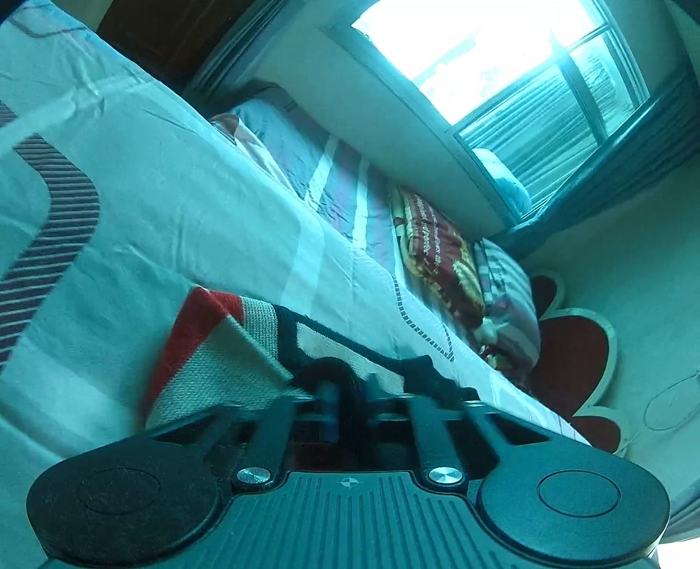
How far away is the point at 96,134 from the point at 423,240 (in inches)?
44.75

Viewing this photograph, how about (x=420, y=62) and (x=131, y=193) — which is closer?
(x=131, y=193)

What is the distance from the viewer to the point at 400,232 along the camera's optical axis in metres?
1.277

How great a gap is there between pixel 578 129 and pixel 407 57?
4.709 feet

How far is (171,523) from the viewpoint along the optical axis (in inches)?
1.74

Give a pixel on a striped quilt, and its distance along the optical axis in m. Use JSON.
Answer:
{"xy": [337, 179], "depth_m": 1.147}

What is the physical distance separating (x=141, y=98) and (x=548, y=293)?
216.9 cm

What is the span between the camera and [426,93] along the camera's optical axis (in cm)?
142.7

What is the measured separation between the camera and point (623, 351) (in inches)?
49.28

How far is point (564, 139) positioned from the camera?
1934 millimetres

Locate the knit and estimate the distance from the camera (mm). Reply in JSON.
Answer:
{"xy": [228, 350], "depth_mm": 120}

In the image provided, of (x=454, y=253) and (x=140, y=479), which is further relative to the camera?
(x=454, y=253)

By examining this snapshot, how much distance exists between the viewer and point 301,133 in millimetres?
1135

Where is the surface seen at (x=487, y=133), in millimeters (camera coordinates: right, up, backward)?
(1161, 1436, -2290)

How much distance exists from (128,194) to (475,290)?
1339mm

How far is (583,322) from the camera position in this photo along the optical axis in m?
1.483

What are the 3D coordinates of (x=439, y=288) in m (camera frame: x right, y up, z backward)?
(0.345, 0.060, -1.220)

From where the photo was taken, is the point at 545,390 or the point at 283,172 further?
the point at 545,390

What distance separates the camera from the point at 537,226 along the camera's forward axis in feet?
5.639

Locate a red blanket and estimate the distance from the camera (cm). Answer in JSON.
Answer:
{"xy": [442, 254], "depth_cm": 123.2}

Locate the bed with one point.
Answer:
(183, 205)
